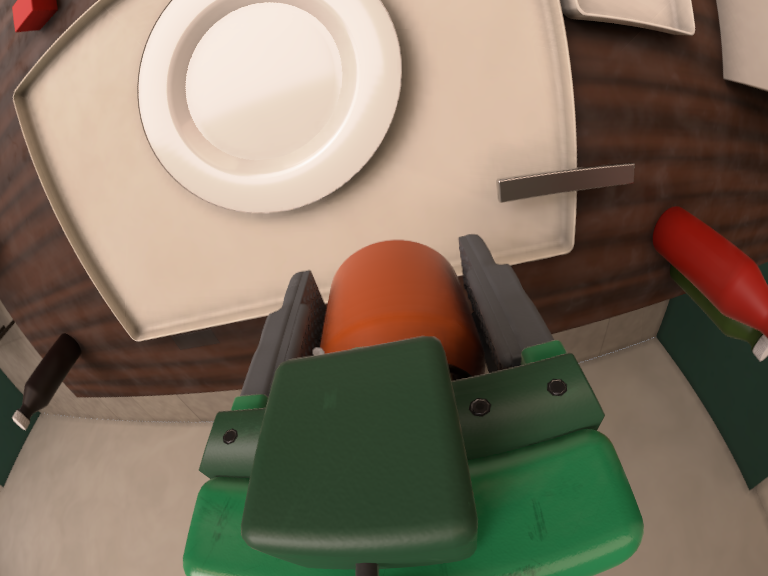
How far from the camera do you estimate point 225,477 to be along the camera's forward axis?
2.52 inches

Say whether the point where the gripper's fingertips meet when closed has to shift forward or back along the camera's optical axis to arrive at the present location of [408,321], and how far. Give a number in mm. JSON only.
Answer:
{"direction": "back", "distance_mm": 55}

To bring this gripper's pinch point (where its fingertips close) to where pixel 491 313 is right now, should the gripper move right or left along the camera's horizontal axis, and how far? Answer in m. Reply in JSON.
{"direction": "right", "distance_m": 0.032}

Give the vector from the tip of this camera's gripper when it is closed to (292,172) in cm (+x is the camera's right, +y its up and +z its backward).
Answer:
(-7.9, 9.1, -9.8)

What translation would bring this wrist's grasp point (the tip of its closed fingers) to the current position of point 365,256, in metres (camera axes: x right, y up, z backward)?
(-0.010, 0.008, 0.017)

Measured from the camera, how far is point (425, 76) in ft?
0.74

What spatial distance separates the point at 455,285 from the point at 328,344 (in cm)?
5.8

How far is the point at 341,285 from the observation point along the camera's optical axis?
0.445 ft

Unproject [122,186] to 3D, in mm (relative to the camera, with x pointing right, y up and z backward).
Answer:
(-277, 108, -261)

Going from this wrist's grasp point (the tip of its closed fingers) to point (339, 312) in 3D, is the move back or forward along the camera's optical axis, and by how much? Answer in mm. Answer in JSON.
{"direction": "back", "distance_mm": 38}

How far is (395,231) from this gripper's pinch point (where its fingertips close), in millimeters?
158

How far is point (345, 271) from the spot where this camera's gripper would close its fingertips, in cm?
2.5

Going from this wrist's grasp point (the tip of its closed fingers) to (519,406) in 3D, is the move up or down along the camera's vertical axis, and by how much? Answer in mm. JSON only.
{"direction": "down", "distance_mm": 30}

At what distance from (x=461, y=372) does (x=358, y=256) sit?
71 mm

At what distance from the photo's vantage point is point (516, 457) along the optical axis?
0.174 ft

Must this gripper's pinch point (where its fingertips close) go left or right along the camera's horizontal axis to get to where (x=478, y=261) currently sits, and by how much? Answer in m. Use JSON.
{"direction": "right", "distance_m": 0.035}

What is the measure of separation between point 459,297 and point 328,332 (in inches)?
2.06

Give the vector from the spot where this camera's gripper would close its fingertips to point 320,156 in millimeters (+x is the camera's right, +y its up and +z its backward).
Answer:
(-54, 101, -91)

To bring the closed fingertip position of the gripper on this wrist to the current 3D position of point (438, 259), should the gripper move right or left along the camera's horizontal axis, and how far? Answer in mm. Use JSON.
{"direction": "right", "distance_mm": 21}

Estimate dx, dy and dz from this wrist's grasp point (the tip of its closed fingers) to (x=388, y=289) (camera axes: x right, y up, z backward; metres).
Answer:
(-0.001, -0.006, 0.042)
